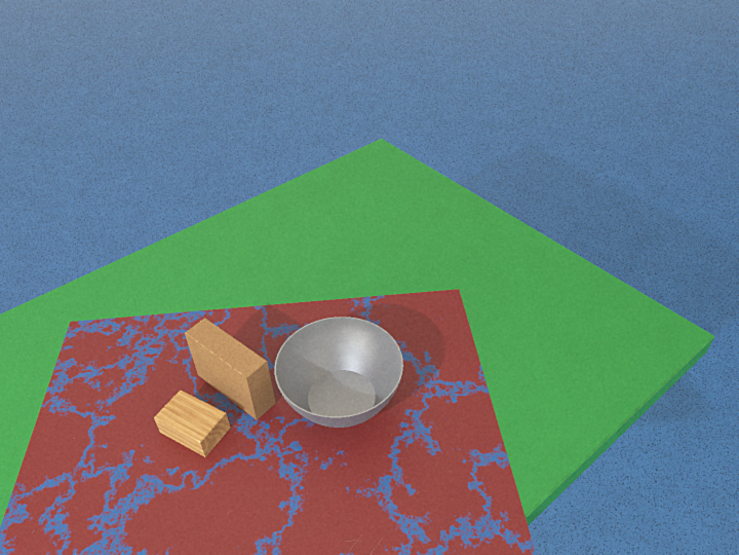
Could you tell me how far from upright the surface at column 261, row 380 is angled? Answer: 0°
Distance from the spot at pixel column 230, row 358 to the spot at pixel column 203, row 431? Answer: 67 millimeters
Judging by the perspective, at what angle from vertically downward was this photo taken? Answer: 47°
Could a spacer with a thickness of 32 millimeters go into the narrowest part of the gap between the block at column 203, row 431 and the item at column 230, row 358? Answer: No
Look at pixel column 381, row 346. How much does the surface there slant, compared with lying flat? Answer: 68°
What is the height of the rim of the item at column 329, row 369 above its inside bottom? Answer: 49 millimeters
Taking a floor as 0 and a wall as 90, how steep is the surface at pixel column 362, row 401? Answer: 0°
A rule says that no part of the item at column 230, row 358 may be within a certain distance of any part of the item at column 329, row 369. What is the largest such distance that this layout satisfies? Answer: 6 millimeters
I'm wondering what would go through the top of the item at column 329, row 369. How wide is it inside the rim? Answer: 112 millimeters
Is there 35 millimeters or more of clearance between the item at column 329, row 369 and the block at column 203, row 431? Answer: Yes
